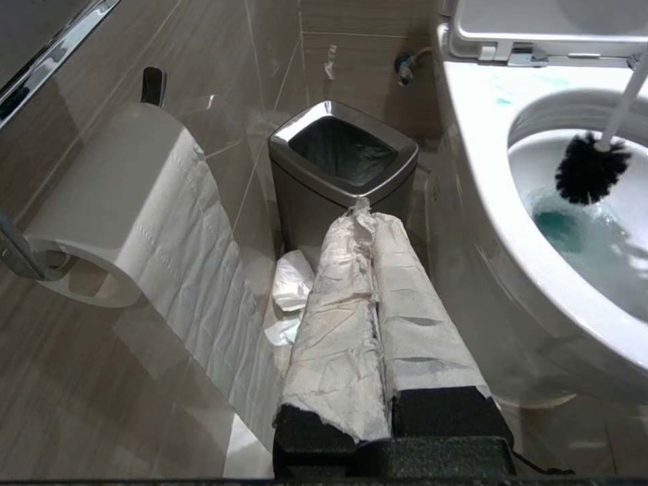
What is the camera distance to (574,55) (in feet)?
2.022

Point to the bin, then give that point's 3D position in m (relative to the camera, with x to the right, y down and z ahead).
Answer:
[343, 152], at (0.035, -0.167, 0.815)

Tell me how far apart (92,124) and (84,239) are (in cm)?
15.1

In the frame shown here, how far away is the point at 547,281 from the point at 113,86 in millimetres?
404

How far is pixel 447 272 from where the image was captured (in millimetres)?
847

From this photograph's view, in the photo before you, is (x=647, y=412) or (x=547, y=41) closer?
(x=547, y=41)

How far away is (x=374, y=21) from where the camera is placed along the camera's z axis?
97.4 cm

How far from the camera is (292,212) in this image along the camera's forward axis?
789mm

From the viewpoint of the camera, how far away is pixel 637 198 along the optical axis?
63.4cm

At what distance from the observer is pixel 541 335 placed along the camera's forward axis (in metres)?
0.434

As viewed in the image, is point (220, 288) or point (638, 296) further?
point (638, 296)

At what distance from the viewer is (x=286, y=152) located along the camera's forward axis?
2.355 feet

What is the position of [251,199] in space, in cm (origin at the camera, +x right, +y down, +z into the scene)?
(-12.0, -7.2, 73.2)

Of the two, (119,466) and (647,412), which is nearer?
(119,466)

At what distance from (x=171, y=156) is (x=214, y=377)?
167 mm

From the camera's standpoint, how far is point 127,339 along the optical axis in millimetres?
385

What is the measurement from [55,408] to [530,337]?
1.414 ft

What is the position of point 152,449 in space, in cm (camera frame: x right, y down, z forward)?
(-17.4, 21.0, 44.6)
